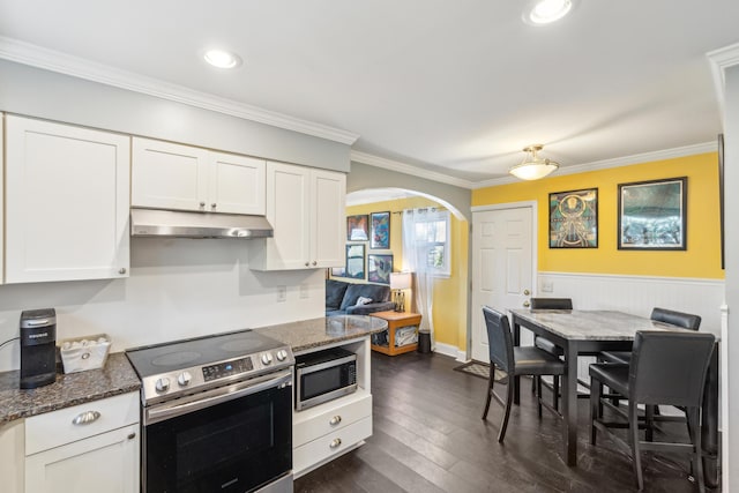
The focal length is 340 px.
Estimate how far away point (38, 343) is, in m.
1.557
